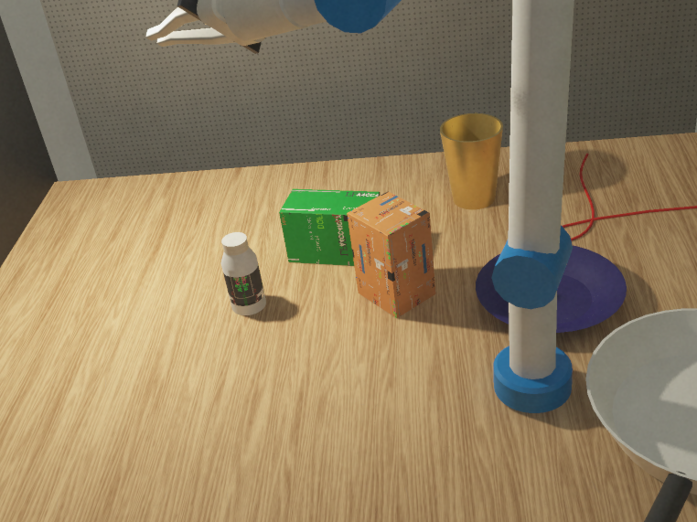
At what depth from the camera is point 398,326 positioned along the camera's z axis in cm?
103.8

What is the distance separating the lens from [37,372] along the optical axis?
104.7 cm

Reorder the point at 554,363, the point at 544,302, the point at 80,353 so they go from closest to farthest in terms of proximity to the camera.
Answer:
the point at 544,302
the point at 554,363
the point at 80,353

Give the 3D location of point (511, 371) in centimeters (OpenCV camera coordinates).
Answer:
(16.6, 11.3, 90.5)

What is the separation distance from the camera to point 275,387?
3.211ft

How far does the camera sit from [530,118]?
726 mm

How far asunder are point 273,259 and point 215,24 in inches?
18.12

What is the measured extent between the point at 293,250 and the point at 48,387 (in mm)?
344

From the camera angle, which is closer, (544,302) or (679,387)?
(544,302)

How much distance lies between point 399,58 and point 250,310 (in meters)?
0.611

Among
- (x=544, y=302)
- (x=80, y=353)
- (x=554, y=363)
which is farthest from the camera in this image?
(x=80, y=353)

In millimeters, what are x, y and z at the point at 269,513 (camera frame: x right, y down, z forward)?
(-75, 238, 838)

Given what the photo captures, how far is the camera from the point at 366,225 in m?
1.009

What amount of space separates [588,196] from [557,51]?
0.551 m

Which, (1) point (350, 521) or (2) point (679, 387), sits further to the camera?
(2) point (679, 387)

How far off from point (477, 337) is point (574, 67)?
2.218ft

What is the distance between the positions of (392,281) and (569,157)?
1.432ft

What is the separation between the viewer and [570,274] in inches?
42.22

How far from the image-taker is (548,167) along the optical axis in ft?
2.466

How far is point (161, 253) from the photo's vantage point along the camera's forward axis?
1225 millimetres

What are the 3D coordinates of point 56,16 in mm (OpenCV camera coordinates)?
(-491, -410, 1484)

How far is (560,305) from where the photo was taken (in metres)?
1.029
